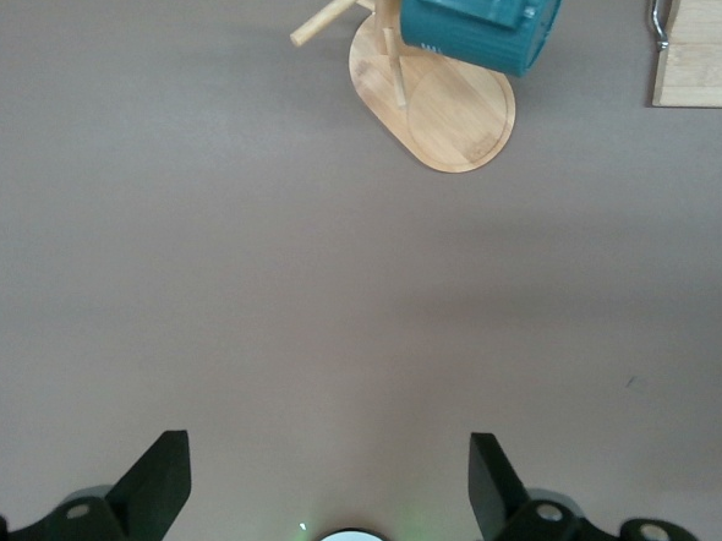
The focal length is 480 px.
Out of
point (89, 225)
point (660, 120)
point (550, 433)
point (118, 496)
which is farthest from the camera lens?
point (550, 433)

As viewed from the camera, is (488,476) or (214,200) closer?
(488,476)

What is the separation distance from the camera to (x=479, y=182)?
59.5 cm

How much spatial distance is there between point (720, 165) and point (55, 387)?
3.060ft

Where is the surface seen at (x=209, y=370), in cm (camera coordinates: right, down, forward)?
(-21.1, 13.9, 65.7)

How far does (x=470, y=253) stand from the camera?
24.20 inches

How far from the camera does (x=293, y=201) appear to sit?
0.60m

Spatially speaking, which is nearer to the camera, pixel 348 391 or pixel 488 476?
pixel 488 476

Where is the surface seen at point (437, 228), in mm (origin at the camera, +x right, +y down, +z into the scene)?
(97, -54, 608)

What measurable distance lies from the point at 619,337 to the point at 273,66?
56.7 centimetres

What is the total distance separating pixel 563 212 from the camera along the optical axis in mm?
601

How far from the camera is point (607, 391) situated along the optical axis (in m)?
0.65

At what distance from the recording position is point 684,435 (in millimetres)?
663

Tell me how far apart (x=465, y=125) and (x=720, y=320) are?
43.1cm

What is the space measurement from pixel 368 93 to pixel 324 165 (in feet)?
0.33

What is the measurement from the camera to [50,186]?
607 mm

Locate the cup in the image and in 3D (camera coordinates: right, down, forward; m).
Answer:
(482,21), at (0.080, -0.165, 0.316)

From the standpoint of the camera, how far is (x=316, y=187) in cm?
60.1
